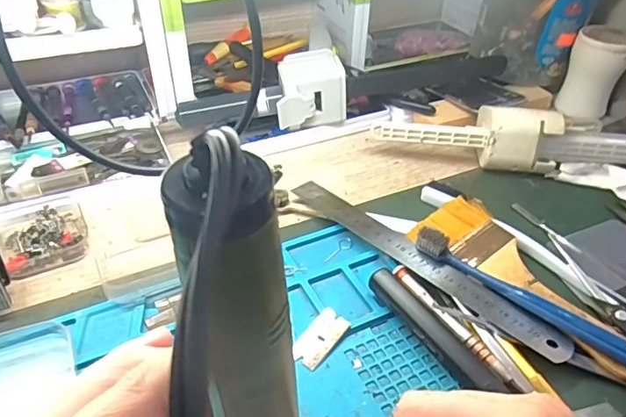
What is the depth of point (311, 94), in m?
0.452
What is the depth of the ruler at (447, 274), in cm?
35.4
